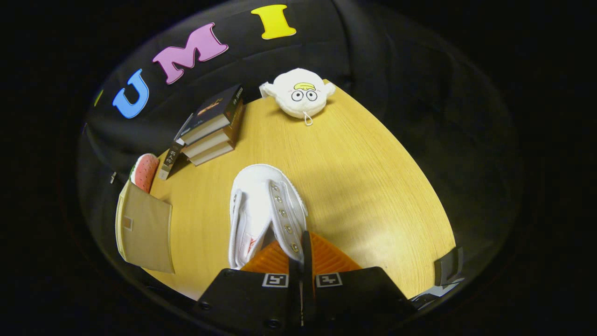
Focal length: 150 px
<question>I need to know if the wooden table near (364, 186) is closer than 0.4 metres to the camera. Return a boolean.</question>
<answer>True</answer>
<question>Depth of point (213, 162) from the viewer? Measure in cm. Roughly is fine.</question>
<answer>Approximately 39 centimetres.</answer>
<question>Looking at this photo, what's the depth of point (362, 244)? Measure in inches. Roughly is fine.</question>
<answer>Point (362, 244) sits about 7 inches away.</answer>
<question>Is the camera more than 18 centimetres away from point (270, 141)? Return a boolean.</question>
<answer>True</answer>
